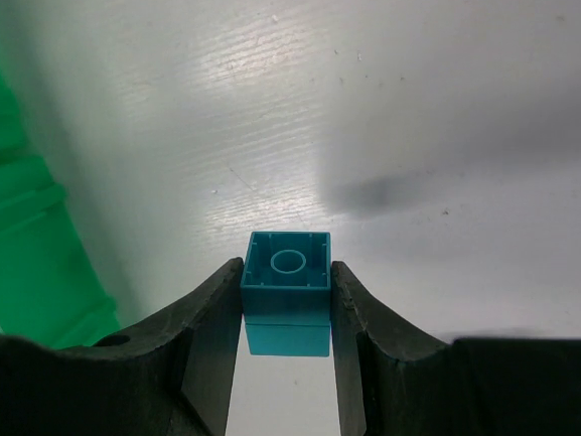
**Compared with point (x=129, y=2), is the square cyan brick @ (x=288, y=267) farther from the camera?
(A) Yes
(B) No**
(B)

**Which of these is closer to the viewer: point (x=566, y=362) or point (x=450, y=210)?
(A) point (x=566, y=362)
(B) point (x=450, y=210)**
(A)

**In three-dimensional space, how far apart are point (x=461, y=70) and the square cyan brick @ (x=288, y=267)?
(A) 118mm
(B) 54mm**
(A)

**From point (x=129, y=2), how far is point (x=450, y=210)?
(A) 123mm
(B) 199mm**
(B)

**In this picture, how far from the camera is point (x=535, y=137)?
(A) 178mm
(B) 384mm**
(A)

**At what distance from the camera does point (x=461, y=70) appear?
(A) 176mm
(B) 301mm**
(A)

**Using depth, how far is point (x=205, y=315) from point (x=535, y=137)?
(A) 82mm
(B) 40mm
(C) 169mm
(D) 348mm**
(C)

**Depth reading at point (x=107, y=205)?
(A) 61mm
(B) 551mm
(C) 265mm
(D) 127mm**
(C)

